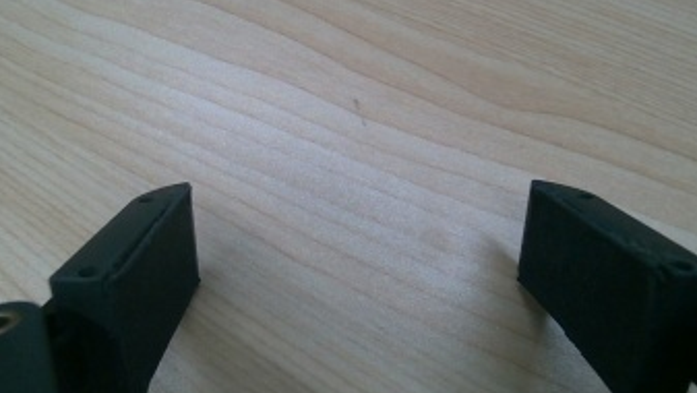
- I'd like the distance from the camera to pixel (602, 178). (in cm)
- Approximately 13.7 cm.
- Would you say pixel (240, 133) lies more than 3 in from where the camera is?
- Yep.
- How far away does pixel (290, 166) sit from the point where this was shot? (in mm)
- It's roughly 136 mm from the lens.
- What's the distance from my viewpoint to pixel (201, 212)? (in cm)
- It's 12.9 cm away.
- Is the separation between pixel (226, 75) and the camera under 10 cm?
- Nope.
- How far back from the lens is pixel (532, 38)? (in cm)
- 15.9 cm from the camera.
